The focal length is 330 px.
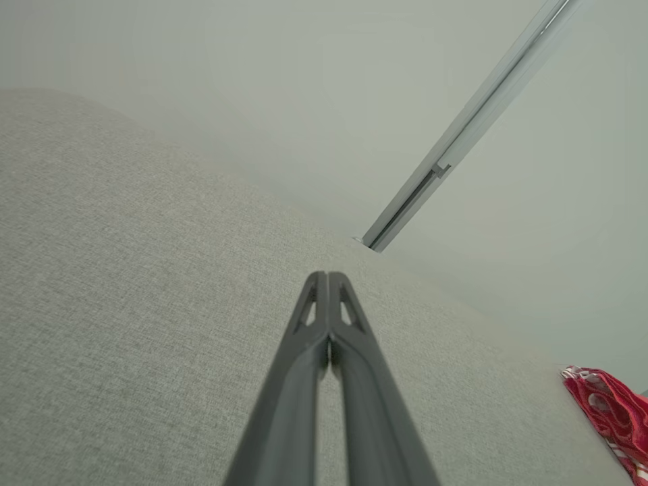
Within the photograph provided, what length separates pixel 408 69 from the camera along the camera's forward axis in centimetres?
66.8

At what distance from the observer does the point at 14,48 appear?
69.5 centimetres

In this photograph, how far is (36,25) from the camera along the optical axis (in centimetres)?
67.2

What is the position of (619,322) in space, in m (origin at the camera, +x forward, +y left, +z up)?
(0.904, -0.863, -0.230)

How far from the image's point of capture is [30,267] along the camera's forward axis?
0.201 metres

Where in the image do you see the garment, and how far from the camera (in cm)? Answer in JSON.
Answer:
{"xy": [635, 425], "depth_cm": 39.4}

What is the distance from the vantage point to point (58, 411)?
0.155m

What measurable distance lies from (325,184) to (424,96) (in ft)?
0.938

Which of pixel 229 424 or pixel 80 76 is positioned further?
pixel 80 76

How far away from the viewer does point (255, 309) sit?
26.5 cm

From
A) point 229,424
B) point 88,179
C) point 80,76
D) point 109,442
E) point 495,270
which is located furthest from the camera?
point 495,270

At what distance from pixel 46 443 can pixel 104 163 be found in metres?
0.255

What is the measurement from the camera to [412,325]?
375 millimetres

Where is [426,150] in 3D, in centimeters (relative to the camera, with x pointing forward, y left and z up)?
(74.4, -22.9, 20.8)

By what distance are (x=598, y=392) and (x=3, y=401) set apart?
0.678 meters

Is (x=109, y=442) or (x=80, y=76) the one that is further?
(x=80, y=76)

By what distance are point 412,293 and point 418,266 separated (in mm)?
446

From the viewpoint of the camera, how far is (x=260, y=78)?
2.284ft
